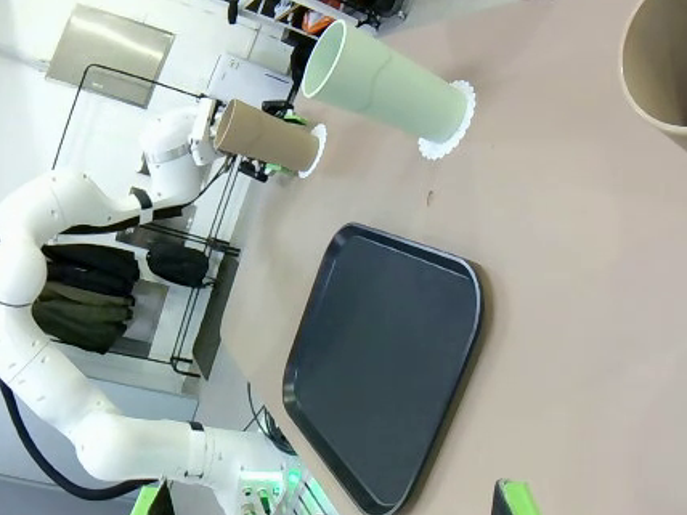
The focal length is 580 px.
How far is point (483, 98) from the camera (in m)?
0.545
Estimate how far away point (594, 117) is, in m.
0.407
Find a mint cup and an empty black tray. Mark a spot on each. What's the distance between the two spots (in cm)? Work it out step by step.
Mint cup: pixel (386, 87), depth ≈ 52.8 cm
Empty black tray: pixel (386, 364), depth ≈ 60.4 cm
Gap across the image ≈ 27.3 cm
Depth gap = 60.4 - 52.8 = 7.6 cm
Total distance = sqrt(gap across the image^2 + depth gap^2) = sqrt(27.3^2 + 7.6^2) = 28.3 cm
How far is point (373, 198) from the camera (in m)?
0.712
